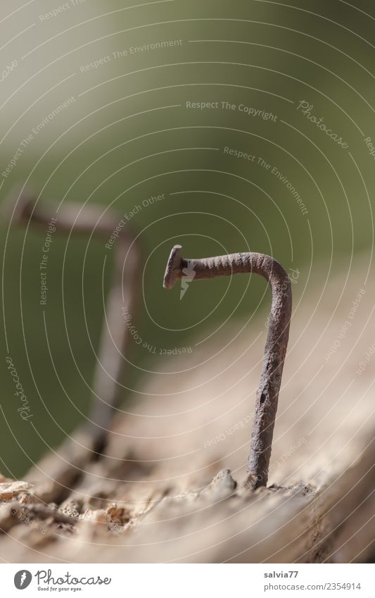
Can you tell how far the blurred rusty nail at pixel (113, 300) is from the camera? 0.150 m
